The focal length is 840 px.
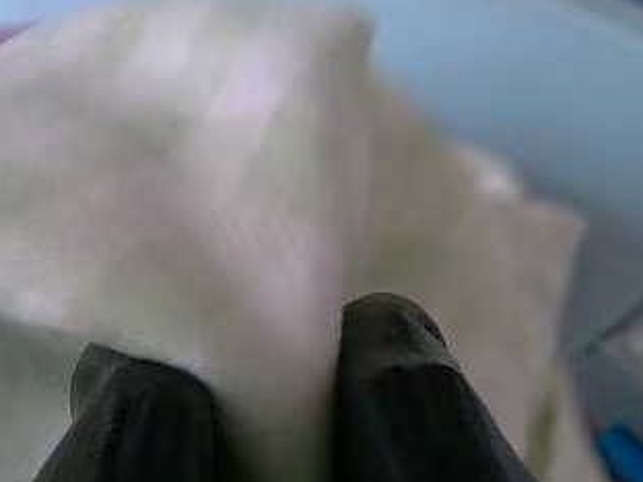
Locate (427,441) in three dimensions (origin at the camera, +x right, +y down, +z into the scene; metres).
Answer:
(0.008, 0.016, 0.067)

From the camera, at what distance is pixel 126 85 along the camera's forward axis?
112 mm

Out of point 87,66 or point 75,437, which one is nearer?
point 75,437

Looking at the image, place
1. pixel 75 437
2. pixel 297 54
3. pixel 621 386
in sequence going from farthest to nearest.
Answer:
pixel 621 386
pixel 297 54
pixel 75 437

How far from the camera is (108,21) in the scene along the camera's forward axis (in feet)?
0.45

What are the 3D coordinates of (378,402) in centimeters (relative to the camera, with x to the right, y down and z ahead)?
(0.4, 1.3, 6.9)

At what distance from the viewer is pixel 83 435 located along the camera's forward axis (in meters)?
0.07

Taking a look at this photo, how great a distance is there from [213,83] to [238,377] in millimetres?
46

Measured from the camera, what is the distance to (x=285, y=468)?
0.07 meters

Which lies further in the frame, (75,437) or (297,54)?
(297,54)

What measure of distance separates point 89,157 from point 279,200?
23 mm

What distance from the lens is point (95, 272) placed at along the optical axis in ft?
0.25

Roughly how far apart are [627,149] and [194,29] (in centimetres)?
22.0

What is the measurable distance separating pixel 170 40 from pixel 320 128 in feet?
0.13

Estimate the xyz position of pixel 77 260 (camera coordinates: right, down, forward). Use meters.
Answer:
(-0.023, 0.002, 0.077)

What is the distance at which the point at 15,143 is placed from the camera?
94mm

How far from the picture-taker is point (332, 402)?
0.07 metres

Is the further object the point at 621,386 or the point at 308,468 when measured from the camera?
the point at 621,386

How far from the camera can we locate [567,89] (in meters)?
0.30

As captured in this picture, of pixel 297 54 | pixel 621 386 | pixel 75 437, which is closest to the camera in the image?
pixel 75 437

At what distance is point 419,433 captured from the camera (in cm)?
6.7

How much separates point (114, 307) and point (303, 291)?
0.059 feet
